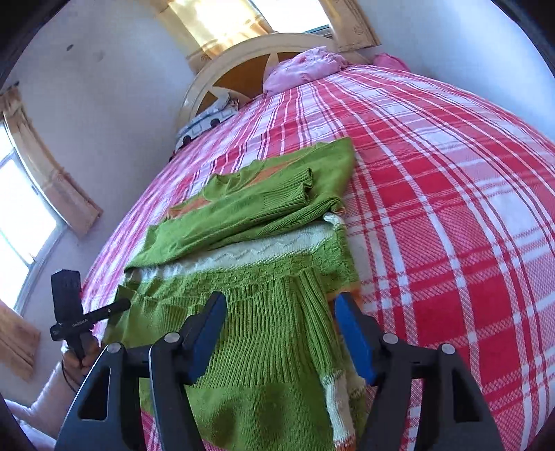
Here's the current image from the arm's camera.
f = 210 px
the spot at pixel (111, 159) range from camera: 1.52 m.
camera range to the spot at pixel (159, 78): 1.36 m.
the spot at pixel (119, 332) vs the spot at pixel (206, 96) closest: The spot at pixel (119, 332).
